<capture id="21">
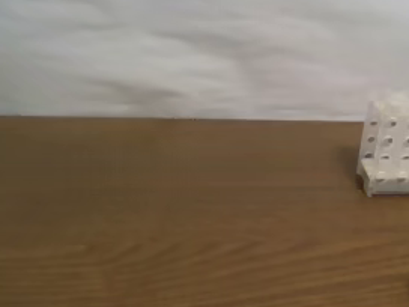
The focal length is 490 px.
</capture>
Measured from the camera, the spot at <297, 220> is 43 centimeters away.
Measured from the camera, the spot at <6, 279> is 38 centimeters away.
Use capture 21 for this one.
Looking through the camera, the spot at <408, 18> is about 57 centimeters away.
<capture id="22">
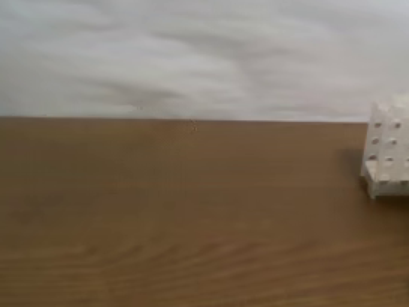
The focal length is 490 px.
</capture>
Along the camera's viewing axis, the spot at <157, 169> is 52 centimeters out.
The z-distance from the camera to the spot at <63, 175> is 51 centimeters.
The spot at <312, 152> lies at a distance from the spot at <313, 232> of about 16 centimeters.
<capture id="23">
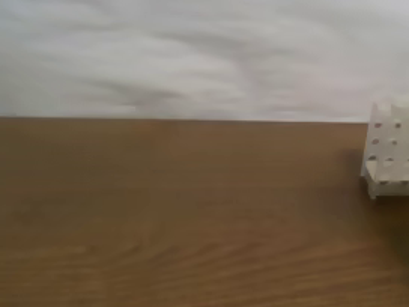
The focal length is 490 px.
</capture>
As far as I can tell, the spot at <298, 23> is 58 centimeters from the camera.
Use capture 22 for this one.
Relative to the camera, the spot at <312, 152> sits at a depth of 55 centimeters.
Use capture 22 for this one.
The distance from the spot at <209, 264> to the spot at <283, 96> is 30 centimeters.
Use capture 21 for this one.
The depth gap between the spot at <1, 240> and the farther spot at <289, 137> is 17 centimeters.
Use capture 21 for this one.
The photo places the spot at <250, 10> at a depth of 58 centimeters.
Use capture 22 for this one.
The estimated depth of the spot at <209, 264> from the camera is 38 centimeters.
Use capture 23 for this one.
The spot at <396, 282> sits 36 centimeters from the camera.
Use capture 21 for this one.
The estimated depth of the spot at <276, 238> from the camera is 41 centimeters.
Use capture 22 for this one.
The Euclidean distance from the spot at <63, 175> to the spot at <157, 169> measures 9 centimeters.
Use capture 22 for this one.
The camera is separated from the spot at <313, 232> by 42 centimeters.
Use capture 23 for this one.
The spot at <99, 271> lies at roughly 38 centimeters from the camera.
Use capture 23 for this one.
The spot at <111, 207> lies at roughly 46 centimeters from the camera.
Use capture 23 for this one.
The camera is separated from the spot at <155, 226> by 43 centimeters.
